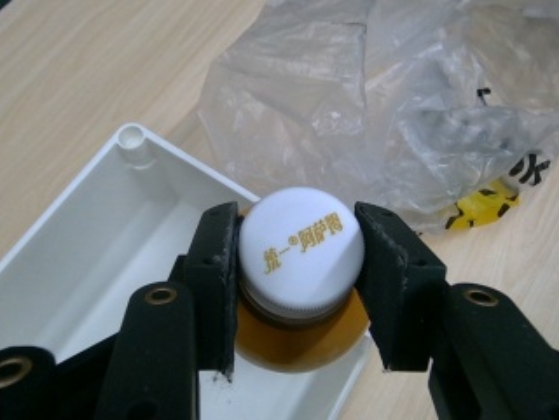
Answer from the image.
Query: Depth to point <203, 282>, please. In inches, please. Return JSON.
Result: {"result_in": 2.9}
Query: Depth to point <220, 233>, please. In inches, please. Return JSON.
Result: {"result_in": 3.4}
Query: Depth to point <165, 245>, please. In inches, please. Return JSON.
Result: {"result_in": 11.6}
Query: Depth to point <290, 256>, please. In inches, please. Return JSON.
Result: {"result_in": 3.6}
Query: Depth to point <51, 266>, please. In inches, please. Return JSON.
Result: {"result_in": 9.5}
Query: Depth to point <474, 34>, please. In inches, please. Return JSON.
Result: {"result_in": 14.8}
